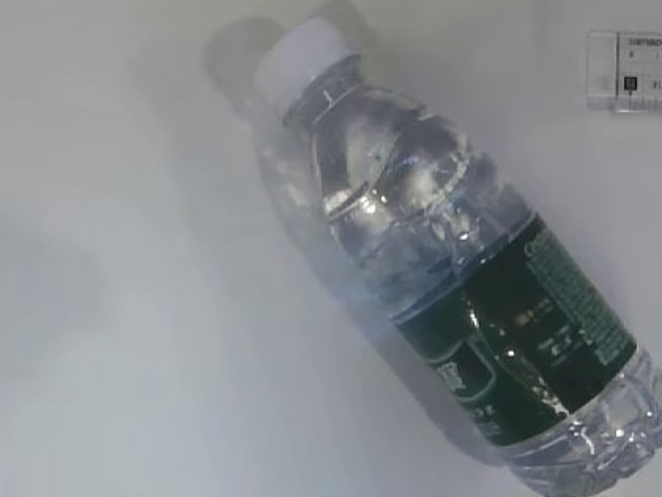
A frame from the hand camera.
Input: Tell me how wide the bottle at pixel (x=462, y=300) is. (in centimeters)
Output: Close to 5.6 cm.
